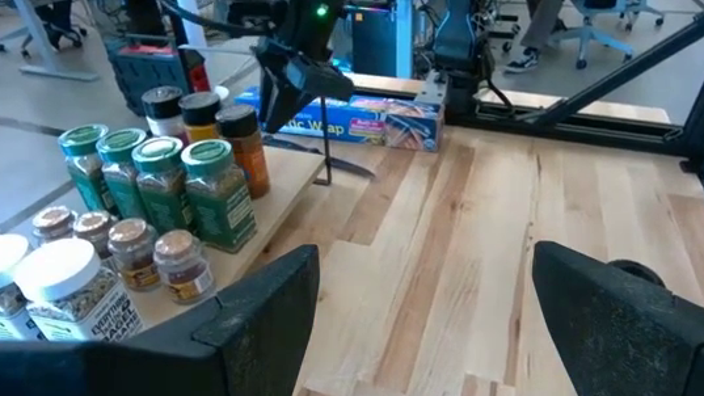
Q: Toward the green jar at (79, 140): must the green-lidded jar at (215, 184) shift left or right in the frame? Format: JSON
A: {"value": "left"}
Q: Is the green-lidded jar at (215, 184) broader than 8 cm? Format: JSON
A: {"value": false}
